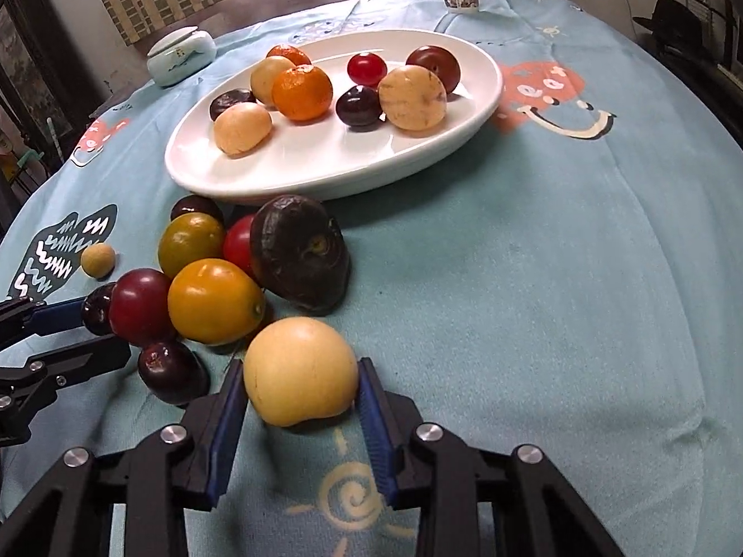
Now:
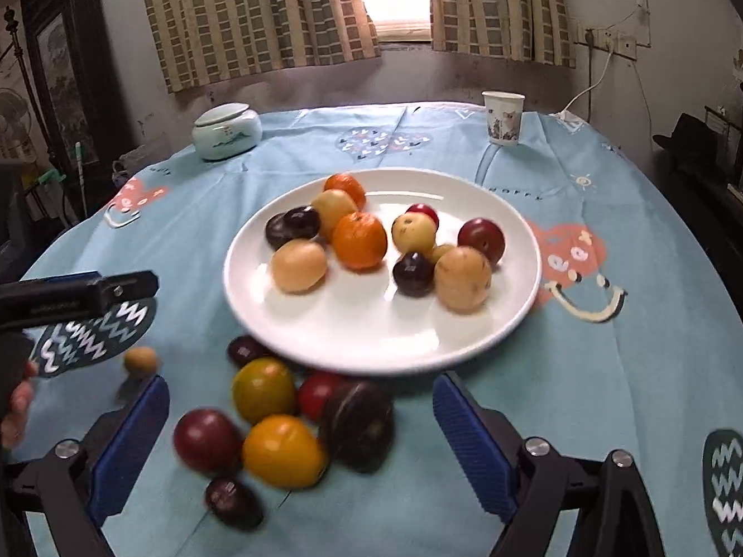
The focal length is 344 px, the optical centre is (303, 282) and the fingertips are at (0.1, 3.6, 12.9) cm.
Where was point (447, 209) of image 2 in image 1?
[397, 57]
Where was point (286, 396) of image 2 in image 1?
[215, 244]
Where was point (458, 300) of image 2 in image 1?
[410, 118]
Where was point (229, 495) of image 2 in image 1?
[157, 359]
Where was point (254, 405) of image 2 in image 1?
[179, 261]
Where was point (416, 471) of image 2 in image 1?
[386, 304]
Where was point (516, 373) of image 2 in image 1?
[495, 186]
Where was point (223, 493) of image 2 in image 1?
[150, 358]
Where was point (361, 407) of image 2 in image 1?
[293, 216]
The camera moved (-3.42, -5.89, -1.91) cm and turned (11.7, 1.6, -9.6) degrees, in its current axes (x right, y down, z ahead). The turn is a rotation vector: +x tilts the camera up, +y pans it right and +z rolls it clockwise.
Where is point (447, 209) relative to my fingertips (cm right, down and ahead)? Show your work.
Same point in image 1: (397, 57)
Lens distortion: too large to triangulate
Depth by eye ≈ 31.4 cm
Right of the camera ≈ 14.3 cm
Down from the camera ≈ -7.3 cm
Offset = (right, down, depth) - fingertips = (14.3, -7.3, 31.4) - (0.1, 3.6, 12.9) = (14.2, -10.9, 18.5) cm
If I closed now, would that point be between the fingertips? no
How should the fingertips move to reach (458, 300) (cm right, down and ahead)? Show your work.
Same point in image 1: (410, 118)
Lens distortion: too large to triangulate
Depth by eye ≈ 21.3 cm
Right of the camera ≈ 10.3 cm
Down from the camera ≈ 1.2 cm
Offset = (right, down, depth) - fingertips = (10.3, 1.2, 21.3) - (0.1, 3.6, 12.9) = (10.2, -2.4, 8.4) cm
If I closed now, would that point be between the fingertips? no
